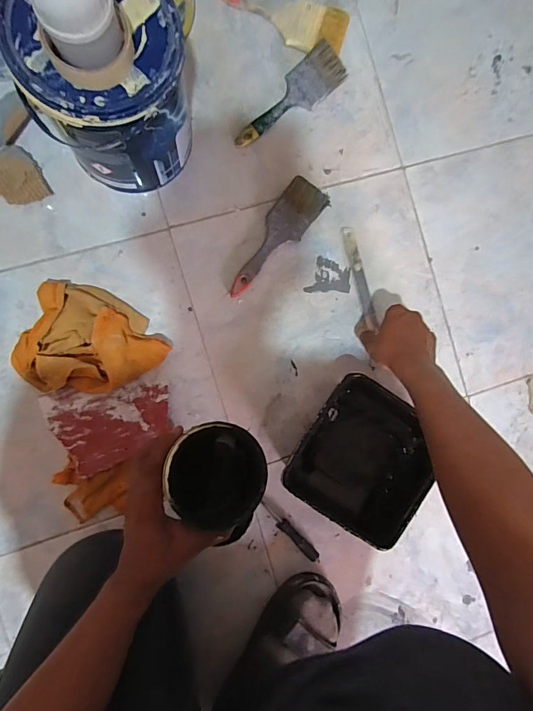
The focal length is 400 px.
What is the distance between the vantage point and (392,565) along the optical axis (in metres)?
0.661

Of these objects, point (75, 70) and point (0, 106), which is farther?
point (0, 106)

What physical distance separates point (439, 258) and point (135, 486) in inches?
22.68

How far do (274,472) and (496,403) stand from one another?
1.301 feet

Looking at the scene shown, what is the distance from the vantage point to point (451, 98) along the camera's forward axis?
0.666 meters

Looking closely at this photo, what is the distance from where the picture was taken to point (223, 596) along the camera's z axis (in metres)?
0.620

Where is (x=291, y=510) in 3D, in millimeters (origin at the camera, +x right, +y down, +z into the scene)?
(41, 249, 638)

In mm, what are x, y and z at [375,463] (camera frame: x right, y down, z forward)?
(180, 178, 652)

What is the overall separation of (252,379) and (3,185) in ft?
1.506

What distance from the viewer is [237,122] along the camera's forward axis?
618mm

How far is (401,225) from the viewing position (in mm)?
655

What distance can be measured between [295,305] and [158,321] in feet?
0.709

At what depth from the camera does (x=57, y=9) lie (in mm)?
332

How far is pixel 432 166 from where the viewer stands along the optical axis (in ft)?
2.155

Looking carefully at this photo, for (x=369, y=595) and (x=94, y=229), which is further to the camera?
(x=369, y=595)

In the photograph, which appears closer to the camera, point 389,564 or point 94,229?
point 94,229

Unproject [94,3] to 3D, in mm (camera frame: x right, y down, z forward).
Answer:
(-148, -302, 341)

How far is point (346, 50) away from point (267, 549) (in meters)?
0.812

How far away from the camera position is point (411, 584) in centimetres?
67.1

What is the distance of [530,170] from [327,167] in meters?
0.366

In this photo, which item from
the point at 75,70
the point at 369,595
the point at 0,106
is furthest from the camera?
the point at 369,595

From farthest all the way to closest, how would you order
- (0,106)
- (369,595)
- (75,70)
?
(369,595), (0,106), (75,70)

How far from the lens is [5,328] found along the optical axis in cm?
57.8
